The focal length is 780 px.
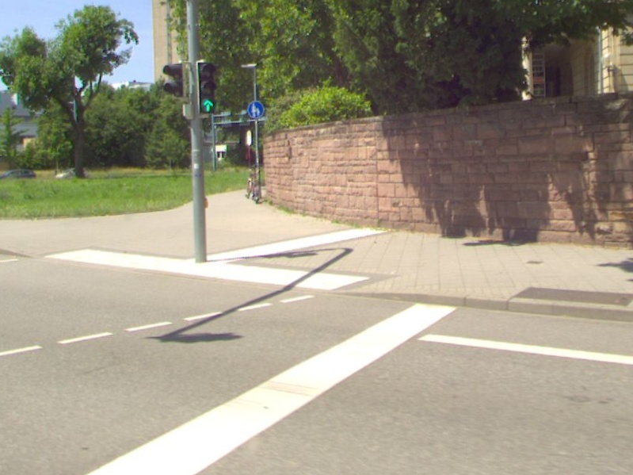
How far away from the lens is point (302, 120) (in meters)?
20.9

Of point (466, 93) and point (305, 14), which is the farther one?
point (305, 14)

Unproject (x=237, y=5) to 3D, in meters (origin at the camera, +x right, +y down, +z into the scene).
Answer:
(-3.30, -9.34, 32.31)

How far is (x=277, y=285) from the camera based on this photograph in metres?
10.6

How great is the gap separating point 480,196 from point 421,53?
272 centimetres

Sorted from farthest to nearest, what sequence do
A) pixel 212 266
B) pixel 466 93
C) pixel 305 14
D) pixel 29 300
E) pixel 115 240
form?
pixel 305 14
pixel 115 240
pixel 466 93
pixel 212 266
pixel 29 300

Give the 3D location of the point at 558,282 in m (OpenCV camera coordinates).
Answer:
(2.96, 0.53, 9.41)

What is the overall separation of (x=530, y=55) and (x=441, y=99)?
187 centimetres

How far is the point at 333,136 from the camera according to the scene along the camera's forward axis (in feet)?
60.4

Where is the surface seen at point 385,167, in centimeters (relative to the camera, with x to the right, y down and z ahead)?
(147, -142, 1634)

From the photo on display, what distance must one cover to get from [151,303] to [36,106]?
43638 mm

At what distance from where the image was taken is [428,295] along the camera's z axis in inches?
357

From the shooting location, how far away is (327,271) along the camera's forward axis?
11.4 m

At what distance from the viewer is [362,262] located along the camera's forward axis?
477 inches

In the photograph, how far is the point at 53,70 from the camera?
48775 mm

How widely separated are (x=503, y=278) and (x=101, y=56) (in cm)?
4334

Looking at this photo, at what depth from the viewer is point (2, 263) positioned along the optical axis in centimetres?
1369

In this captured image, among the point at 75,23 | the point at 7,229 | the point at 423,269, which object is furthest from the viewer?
the point at 75,23

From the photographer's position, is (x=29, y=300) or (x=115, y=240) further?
(x=115, y=240)

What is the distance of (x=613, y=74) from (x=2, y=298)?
2289 cm

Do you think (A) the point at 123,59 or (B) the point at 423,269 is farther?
(A) the point at 123,59

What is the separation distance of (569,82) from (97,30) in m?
29.4

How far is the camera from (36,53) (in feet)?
164
